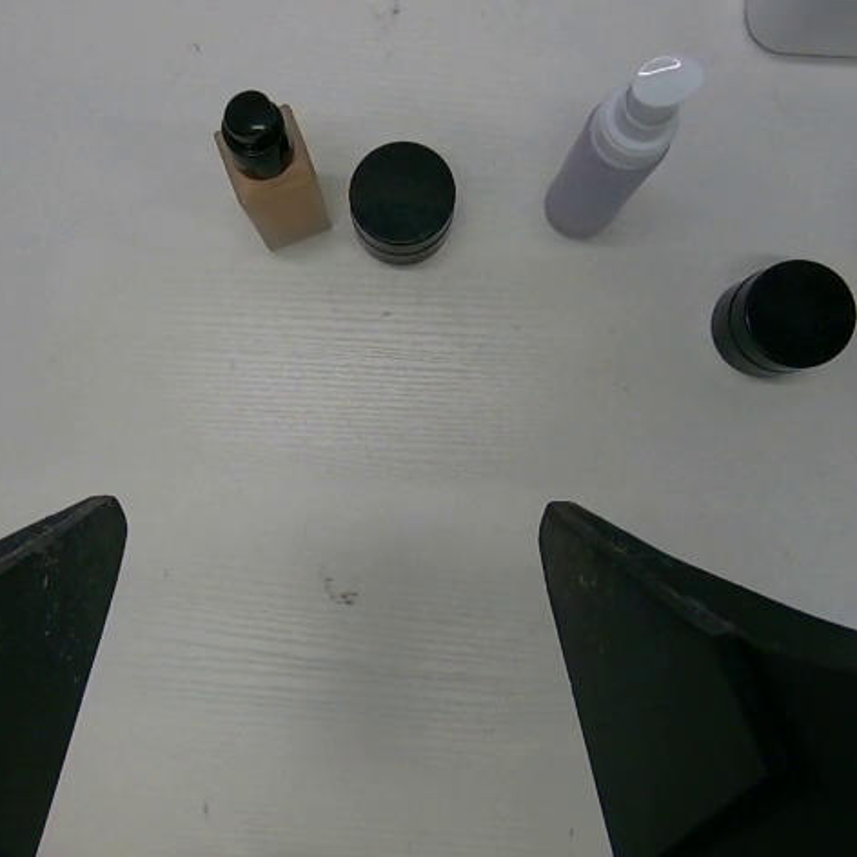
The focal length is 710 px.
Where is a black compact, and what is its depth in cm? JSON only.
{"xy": [403, 193], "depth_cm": 29.2}
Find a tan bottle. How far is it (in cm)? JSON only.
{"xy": [258, 138], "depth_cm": 23.7}
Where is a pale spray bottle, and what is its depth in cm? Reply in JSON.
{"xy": [625, 140], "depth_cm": 23.7}
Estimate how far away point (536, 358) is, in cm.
31.9
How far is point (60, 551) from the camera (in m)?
0.12
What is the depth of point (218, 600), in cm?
32.3
